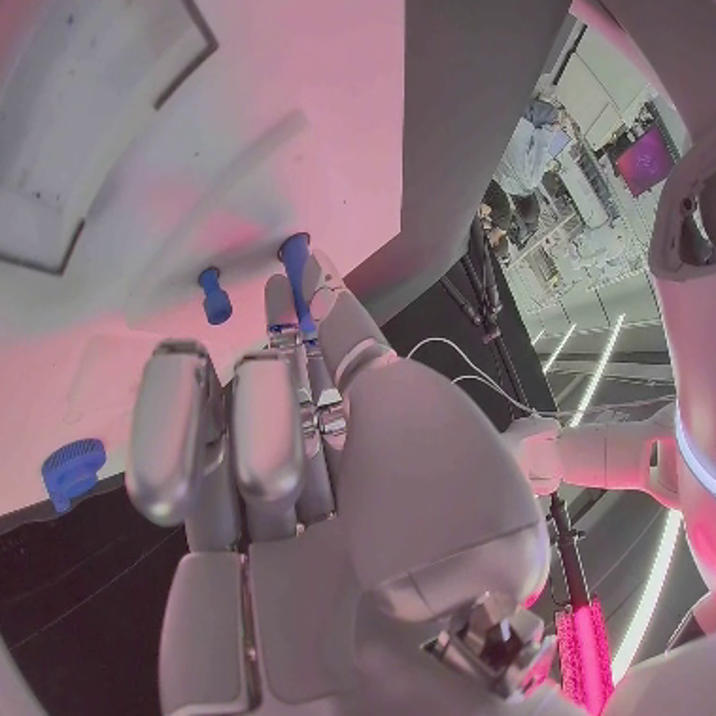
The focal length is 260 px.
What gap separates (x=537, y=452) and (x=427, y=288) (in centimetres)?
40.9

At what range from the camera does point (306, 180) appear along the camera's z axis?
114mm

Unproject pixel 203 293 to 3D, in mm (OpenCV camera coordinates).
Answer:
(-85, -28, 124)

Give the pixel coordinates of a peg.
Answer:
(297,282)

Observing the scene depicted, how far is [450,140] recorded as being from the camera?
0.157m

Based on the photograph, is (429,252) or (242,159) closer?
(242,159)

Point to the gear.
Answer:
(72, 471)

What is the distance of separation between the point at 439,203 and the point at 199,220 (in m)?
0.233

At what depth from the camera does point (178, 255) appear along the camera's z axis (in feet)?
0.309

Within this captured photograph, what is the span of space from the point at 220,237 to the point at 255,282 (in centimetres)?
4.9

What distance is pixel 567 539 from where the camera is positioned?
1.368 feet

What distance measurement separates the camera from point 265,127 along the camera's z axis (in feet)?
0.254

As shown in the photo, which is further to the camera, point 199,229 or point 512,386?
point 512,386

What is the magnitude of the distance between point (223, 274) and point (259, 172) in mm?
51

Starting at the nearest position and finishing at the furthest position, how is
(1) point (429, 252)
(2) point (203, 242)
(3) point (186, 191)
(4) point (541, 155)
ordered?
(3) point (186, 191), (2) point (203, 242), (1) point (429, 252), (4) point (541, 155)

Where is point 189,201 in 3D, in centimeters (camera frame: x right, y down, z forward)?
(-6.5, -4.7, 7.9)

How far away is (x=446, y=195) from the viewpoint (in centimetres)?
23.9

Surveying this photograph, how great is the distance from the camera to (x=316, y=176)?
0.116 m

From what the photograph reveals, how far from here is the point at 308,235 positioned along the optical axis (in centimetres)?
14.7
